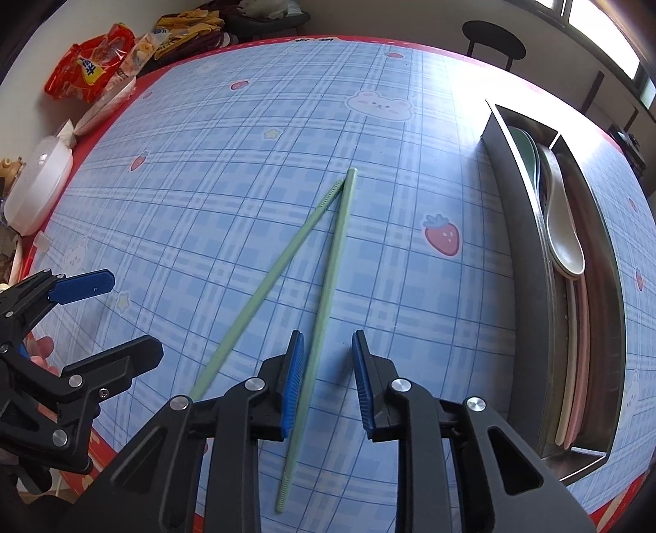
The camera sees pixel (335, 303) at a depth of 14.0 cm.
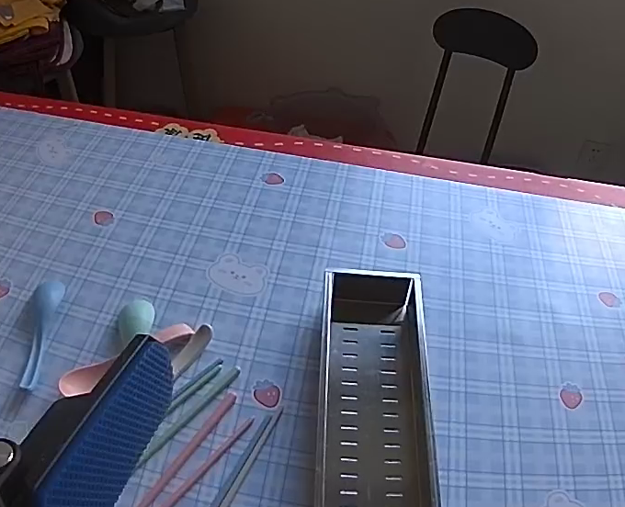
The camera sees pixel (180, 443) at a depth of 47.0 cm.
